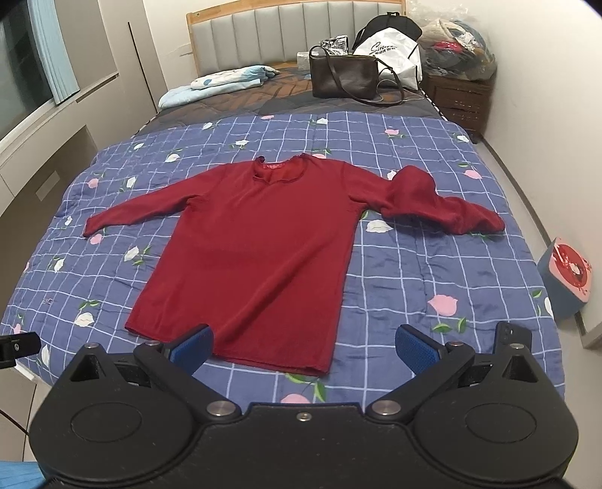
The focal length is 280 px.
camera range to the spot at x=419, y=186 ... 0.52 m.
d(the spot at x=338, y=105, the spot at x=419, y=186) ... 0.69 m.
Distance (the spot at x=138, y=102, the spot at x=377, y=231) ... 2.10 m.
